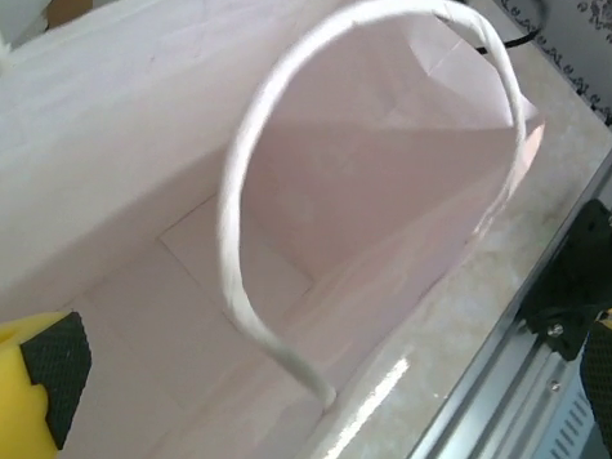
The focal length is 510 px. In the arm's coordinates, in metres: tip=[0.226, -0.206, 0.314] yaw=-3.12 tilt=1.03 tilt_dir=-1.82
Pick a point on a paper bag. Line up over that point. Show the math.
Paper bag: pixel (72, 163)
Where the gripper would land: (148, 414)
Gap right in the image ~ -0.063 m
Gap up in the image ~ 0.077 m
Image right, in the arm's axes = (cos(yaw), sin(yaw)) = (cos(-3.12), sin(-3.12)) = (-1.000, -0.022)
Image up, in the arm's axes = (-sin(yaw), cos(yaw)) = (0.022, -1.000)
Move = gap right * image right + gap up * image up = -0.063 * (-1.000, -0.022) + 0.077 * (0.022, -1.000) = (0.065, -0.076) m
Goal = tip + move = (0.226, -0.206) + (0.065, -0.076) = (0.291, -0.282) m
Length of the move = sqrt(0.065**2 + (-0.076)**2) = 0.100 m
Lined up before moving (within 0.02 m)? 0.100 >= 0.02, so no
